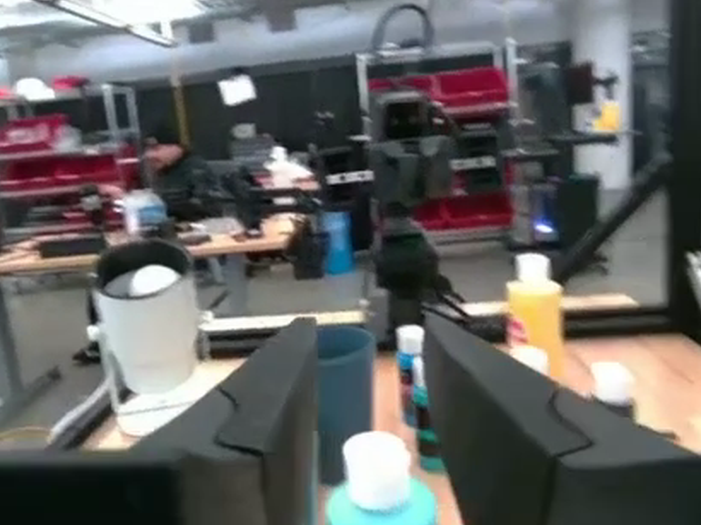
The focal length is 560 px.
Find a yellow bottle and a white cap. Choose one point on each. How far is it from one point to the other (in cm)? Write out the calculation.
Yellow bottle: pixel (532, 289), depth ≈ 52.6 cm
White cap: pixel (377, 454), depth ≈ 23.9 cm
Difference across the image ≈ 18.4 cm
Depth difference = 52.6 - 23.9 = 28.7 cm
Straight-line distance = sqrt(difference across the image^2 + depth difference^2) = sqrt(18.4^2 + 28.7^2) = 34.1 cm
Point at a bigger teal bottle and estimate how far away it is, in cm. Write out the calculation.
Pixel: (380, 505)
Edge pixels: (334, 492), (431, 492)
Span in the image = 431 - 334 = 97 px
Real span ≈ 4.4 cm
Distance = focal length * real span / span in the image = 560 * 4.4 / 97 = 25.4 cm
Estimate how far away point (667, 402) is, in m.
0.555
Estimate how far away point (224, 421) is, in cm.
6.6
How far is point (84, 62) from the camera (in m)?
4.717
